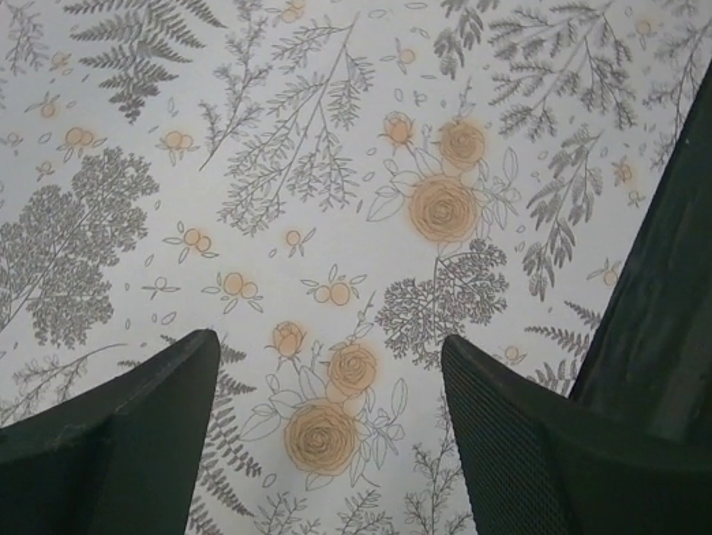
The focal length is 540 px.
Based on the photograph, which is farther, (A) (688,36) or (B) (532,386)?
(A) (688,36)

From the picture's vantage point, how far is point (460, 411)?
128 millimetres

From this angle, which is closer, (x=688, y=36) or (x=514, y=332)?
(x=514, y=332)

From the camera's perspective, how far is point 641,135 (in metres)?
0.33

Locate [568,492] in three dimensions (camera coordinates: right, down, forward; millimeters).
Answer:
(28, 29, 70)

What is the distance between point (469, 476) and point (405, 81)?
0.857 ft

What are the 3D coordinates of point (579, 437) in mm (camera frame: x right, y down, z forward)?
(32, 24, 77)

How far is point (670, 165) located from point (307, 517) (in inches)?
11.51

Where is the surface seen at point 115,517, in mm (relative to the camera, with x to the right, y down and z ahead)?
(-38, 39, 80)

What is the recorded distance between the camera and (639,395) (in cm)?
30.3

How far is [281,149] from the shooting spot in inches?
12.46

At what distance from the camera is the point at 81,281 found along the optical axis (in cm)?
29.8

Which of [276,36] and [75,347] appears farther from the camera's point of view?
[276,36]

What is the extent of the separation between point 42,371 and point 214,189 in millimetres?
142

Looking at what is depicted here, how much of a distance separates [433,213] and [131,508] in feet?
0.83

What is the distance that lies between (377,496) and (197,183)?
0.20 metres

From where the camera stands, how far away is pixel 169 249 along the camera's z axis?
0.30 meters

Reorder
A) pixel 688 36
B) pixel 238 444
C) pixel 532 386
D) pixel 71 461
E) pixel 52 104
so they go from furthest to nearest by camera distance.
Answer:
pixel 688 36
pixel 52 104
pixel 238 444
pixel 532 386
pixel 71 461

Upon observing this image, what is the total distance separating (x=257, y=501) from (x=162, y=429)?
20.4cm

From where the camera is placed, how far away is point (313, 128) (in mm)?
319

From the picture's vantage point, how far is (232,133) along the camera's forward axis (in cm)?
31.7

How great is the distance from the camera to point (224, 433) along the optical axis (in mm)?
289

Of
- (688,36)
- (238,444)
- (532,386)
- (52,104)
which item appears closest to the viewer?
(532,386)
